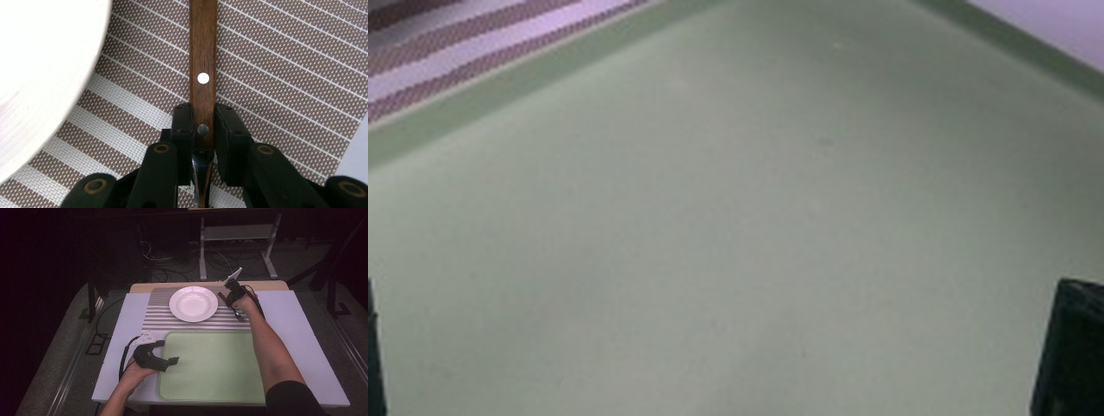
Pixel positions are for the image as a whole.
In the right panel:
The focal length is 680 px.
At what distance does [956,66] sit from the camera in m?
0.351

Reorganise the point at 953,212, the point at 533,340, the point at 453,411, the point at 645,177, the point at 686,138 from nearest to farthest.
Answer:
the point at 453,411 → the point at 533,340 → the point at 645,177 → the point at 686,138 → the point at 953,212

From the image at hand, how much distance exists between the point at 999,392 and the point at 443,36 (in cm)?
22.3

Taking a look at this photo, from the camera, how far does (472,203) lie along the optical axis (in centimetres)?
18.9

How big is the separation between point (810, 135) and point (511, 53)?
117 millimetres

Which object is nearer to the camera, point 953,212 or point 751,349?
point 751,349

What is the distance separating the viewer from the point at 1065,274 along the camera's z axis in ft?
0.844

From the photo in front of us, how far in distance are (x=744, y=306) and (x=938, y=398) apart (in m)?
0.060

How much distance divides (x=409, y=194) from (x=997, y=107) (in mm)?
263

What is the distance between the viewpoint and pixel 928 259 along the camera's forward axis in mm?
239

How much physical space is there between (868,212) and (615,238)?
0.096 meters

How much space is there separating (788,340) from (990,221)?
113 mm

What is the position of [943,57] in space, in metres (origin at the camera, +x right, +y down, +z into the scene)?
(0.100, -0.073, 0.354)

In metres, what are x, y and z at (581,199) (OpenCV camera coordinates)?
(-0.048, -0.002, 0.204)

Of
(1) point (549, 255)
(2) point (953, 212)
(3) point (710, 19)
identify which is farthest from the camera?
(3) point (710, 19)

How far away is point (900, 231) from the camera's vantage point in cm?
24.5

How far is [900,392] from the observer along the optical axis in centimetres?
19.2

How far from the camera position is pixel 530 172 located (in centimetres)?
20.5

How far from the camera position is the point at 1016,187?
0.949 ft

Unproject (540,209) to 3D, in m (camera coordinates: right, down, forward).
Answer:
(-0.058, 0.000, 0.196)

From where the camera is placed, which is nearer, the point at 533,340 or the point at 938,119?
the point at 533,340

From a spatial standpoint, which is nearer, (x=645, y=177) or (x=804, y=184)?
(x=645, y=177)

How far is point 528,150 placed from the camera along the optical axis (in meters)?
0.212
